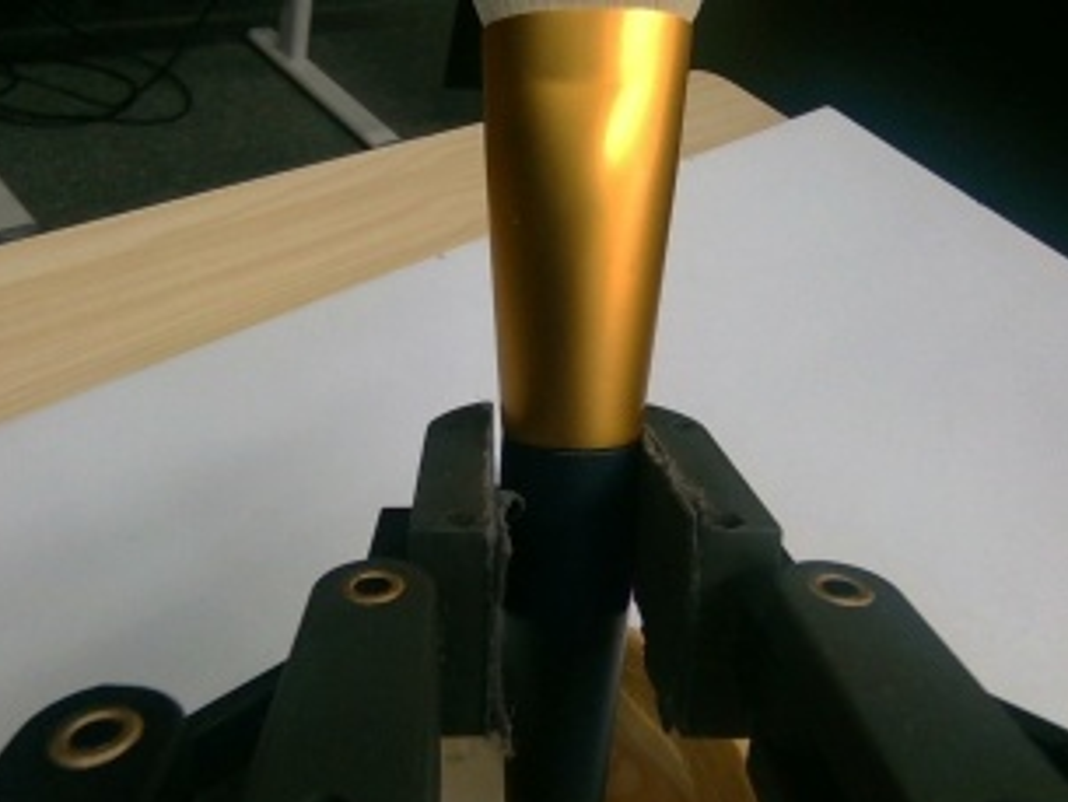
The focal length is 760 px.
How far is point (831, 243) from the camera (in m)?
0.418
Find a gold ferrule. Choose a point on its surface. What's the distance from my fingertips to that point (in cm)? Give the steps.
Where the fingertips would meet: pixel (558, 471), depth ≈ 11.4 cm
Gold ferrule: pixel (583, 64), depth ≈ 7.4 cm
Ahead = object depth − fingertip depth = 7.4 − 11.4 = -4.0 cm
Right of the fingertips ≈ -0.1 cm
Down from the fingertips ≈ -4.2 cm
Straight-line distance = √(ahead² + right² + down²) = √((-4.0)² + (-0.1)² + (-4.2)²) = 5.8 cm
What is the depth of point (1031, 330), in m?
0.419
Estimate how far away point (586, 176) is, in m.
0.078
